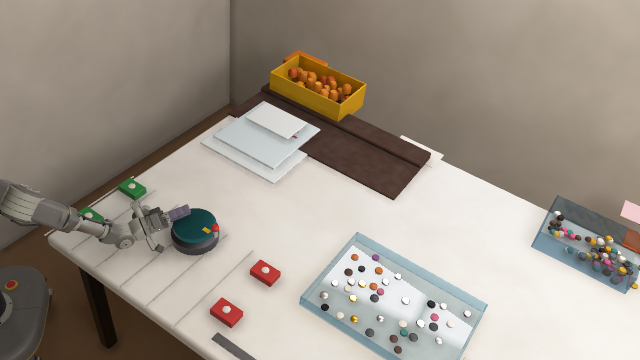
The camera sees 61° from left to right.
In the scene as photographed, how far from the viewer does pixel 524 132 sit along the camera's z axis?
269.0 cm

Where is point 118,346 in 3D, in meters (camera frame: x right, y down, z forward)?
(-0.884, 0.730, 2.397)

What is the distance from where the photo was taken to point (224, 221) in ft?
6.697

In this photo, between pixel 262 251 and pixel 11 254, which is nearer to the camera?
pixel 262 251

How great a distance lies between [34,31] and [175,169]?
0.862 meters

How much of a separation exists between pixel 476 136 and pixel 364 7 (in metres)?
0.887

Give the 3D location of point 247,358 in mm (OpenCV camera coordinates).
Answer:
(-218, 536, 1641)

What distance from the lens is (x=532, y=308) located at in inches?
75.07

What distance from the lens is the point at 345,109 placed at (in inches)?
99.65

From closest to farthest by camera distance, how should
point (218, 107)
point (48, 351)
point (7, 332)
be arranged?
point (7, 332) < point (48, 351) < point (218, 107)

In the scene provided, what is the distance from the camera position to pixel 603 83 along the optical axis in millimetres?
2363

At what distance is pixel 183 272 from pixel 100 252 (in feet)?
0.981

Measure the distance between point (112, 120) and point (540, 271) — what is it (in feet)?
7.345

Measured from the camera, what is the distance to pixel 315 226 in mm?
2075

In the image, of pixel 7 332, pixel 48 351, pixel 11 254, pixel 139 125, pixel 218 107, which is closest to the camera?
pixel 7 332

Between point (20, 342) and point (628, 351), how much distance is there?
2.189 meters

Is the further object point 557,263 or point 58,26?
point 58,26

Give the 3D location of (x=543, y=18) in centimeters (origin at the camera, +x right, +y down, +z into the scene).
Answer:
(96.5, -69.7, 236.0)

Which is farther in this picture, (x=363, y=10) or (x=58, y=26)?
(x=363, y=10)

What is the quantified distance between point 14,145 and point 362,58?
177.7 centimetres

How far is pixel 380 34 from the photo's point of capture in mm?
2854

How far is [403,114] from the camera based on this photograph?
3041 millimetres

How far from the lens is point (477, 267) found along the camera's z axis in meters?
2.016
